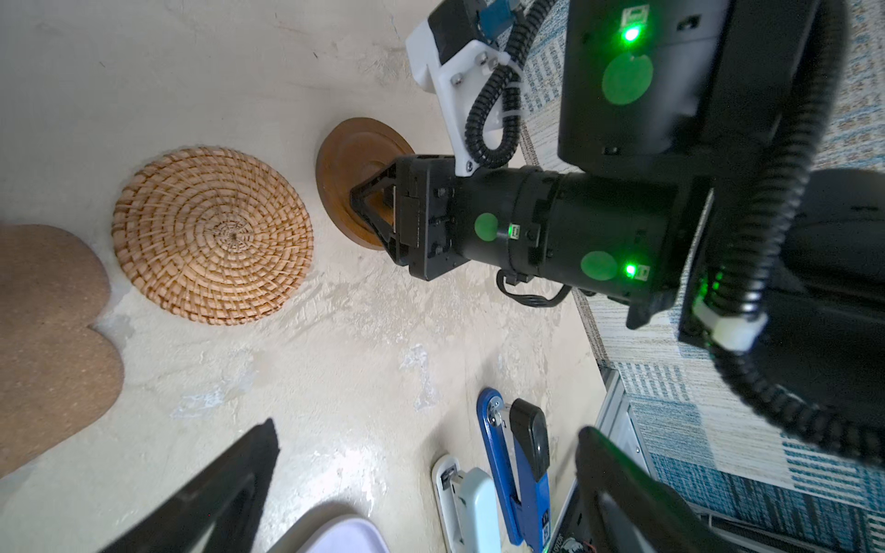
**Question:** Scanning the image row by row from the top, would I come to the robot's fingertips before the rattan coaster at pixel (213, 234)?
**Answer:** no

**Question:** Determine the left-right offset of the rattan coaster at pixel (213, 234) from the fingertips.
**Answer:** left 13.1 cm

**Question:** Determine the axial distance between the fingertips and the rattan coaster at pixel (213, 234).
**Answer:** ~12.3 cm

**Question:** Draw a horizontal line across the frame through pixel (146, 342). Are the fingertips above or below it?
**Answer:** below

